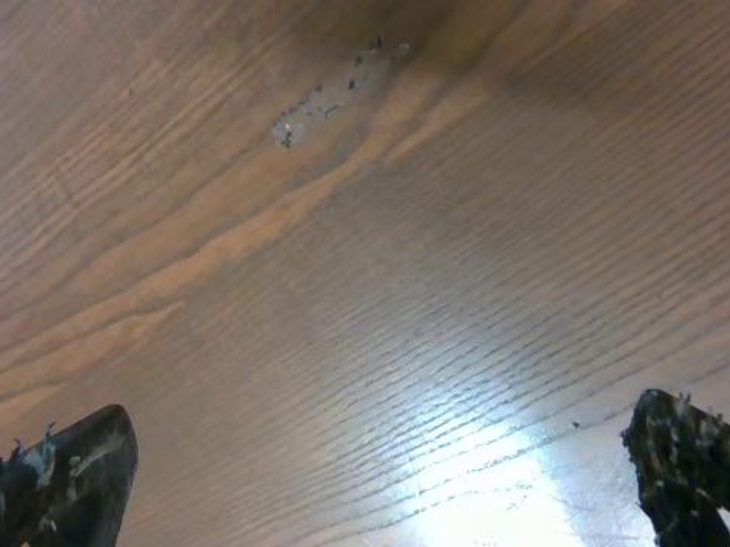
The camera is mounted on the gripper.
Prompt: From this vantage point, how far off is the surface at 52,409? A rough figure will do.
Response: 0.32 meters, roughly.

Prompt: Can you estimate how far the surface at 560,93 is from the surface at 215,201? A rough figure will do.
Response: They're about 0.18 meters apart.

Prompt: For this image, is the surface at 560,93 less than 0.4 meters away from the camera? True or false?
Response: True

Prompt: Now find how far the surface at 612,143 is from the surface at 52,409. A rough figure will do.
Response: It comes to 0.36 meters.

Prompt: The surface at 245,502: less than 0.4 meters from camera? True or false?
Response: True

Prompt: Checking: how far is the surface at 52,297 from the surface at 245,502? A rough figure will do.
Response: The distance is about 0.17 meters.

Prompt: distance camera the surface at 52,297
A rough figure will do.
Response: 0.30 meters from the camera.

